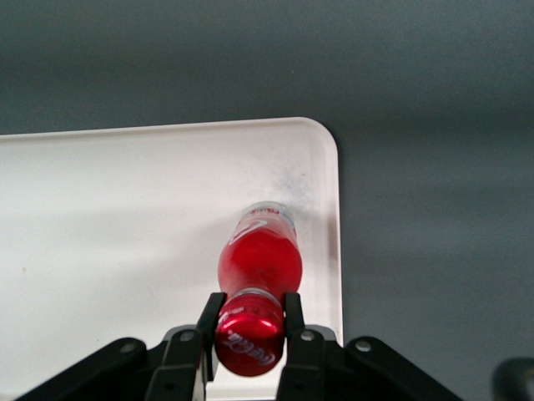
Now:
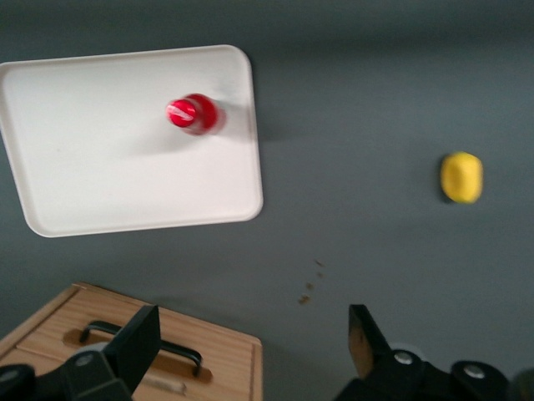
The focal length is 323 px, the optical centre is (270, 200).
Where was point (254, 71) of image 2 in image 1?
[341, 157]
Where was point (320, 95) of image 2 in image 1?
[451, 201]
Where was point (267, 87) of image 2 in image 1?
[363, 185]
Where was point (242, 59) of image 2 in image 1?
[324, 140]
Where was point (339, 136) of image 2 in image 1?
[477, 267]
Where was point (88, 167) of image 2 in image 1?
[65, 298]
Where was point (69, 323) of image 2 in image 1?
out of view
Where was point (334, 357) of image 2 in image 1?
out of view
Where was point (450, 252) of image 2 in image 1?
out of view
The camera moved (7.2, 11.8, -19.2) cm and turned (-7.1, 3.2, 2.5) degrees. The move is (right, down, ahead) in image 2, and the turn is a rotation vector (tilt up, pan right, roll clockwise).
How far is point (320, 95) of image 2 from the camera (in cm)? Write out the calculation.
Same point in image 1: (451, 201)
Lens distortion: small
Without the rotation = (451, 201) rotated by (7.1, -3.2, -2.5) degrees = (428, 154)
Disparity in x = 428 - 320 = 108 px
Pixels from centre = 428 - 270 = 158 px
Depth = (focal length × move right - pixels from centre × move ahead) / disparity = (323 × 7.2 - 158 × (-19.2)) / 108 = (2325.6 - (-3033.6)) / 108 = 5359.2 / 108 = 49.6 cm
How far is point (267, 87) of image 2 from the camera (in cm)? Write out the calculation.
Same point in image 1: (363, 185)
Lens distortion: small
Without the rotation = (363, 185) rotated by (7.1, -3.2, -2.5) degrees = (343, 141)
Disparity in x = 343 - 267 = 76 px
Pixels from centre = 343 - 270 = 73 px
Depth = (focal length × move right - pixels from centre × move ahead) / disparity = (323 × 7.2 - 73 × (-19.2)) / 76 = (2325.6 - (-1401.6)) / 76 = 3727.2 / 76 = 49.0 cm
